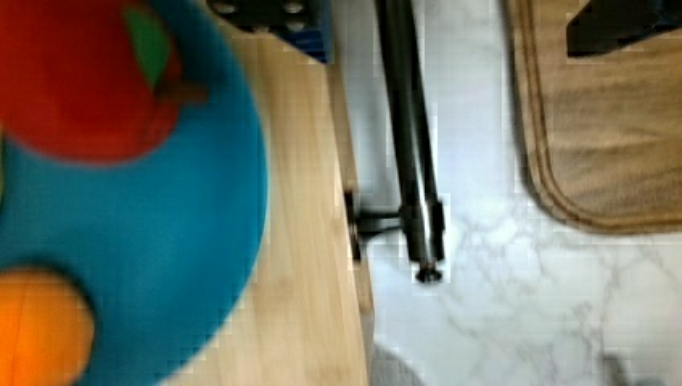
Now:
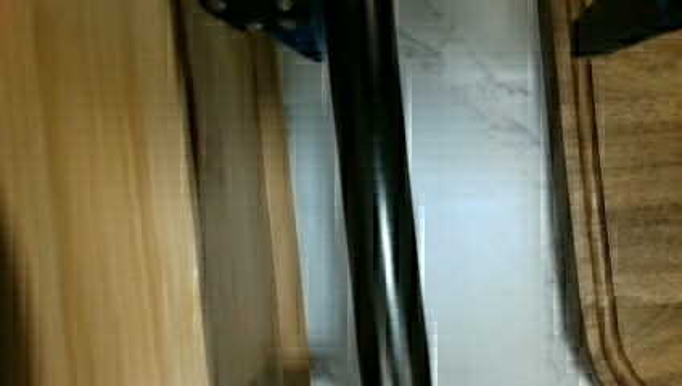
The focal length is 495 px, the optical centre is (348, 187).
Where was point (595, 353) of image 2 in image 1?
[536, 181]
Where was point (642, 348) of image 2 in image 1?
[565, 177]
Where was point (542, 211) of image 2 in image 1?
[505, 99]
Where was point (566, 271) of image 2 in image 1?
[520, 135]
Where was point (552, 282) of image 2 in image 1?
[511, 144]
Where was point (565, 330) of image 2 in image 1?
[520, 174]
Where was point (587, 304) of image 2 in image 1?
[531, 151]
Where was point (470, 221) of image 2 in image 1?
[459, 107]
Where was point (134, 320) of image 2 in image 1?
[302, 116]
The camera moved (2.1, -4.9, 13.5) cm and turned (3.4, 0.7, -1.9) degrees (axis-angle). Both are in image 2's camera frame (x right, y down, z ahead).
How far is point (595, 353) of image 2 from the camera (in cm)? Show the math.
In image 1: (536, 181)
Lens distortion: small
With the camera's turn undone = (536, 181) rotated by (-3.4, -0.7, 1.9) degrees = (529, 216)
Parallax in y = 216 - 353 = -137 px
Pixels from centre = 216 - 187 = 29 px
Depth = (focal length × move down - pixels from centre × move ahead) / parallax = (495 × (-4.9) - 29 × 13.5) / (-137) = (-2425.5 - 391.5) / (-137) = -2817 / (-137) = 20.6 cm
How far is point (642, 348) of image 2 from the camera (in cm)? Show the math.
In image 1: (565, 177)
Lens distortion: small
With the camera's turn undone = (565, 177) rotated by (-3.4, -0.7, 1.9) degrees = (558, 213)
Parallax in y = 213 - 348 = -135 px
Pixels from centre = 213 - 187 = 26 px
Depth = (focal length × move down - pixels from centre × move ahead) / parallax = (495 × (-4.9) - 26 × 13.5) / (-135) = (-2425.5 - 351) / (-135) = -2776.5 / (-135) = 20.6 cm
